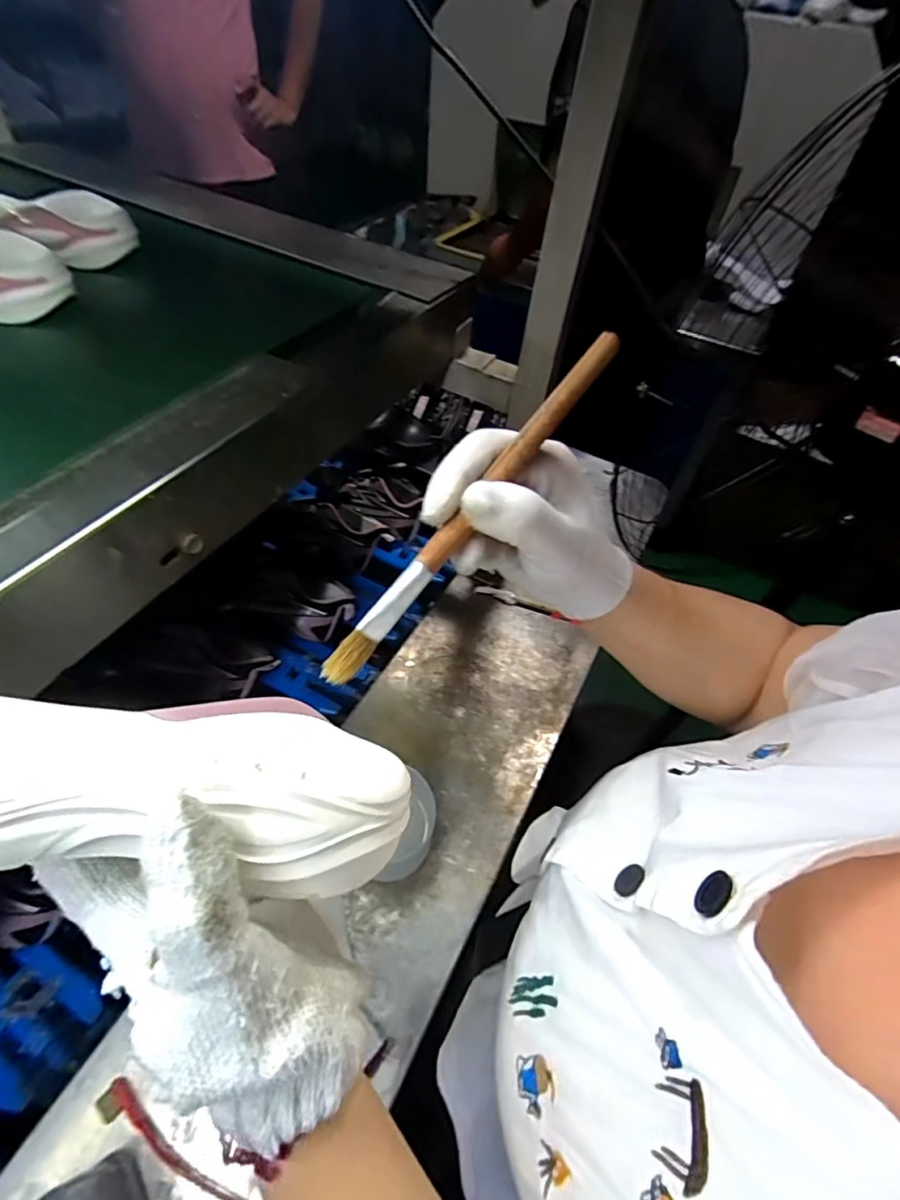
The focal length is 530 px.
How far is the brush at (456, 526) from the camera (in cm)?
23.1
